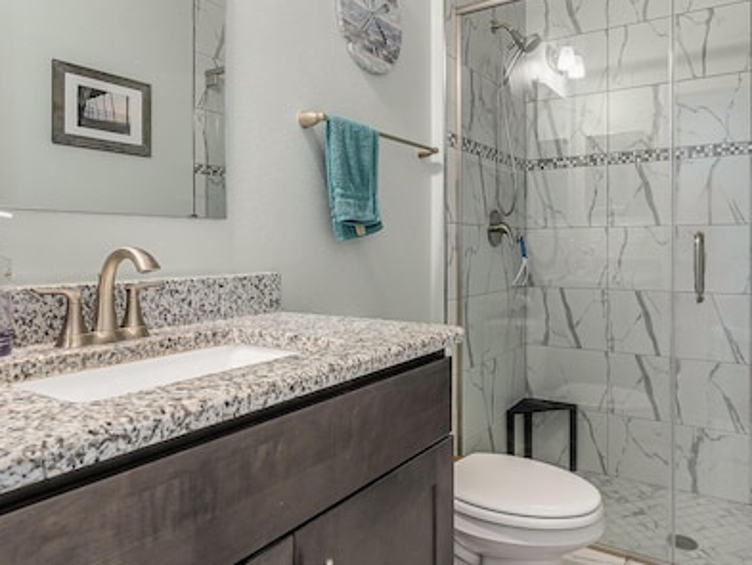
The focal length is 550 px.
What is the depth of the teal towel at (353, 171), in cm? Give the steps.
Endpoints: (347, 118), (352, 239)
True span ≈ 34.2 cm
Span in pixels = √((352 - 347)² + (239 - 118)²) = 121 px
Depth = focal length · true span / span in pixels = 550 · 34.2 / 121 = 155.5 cm
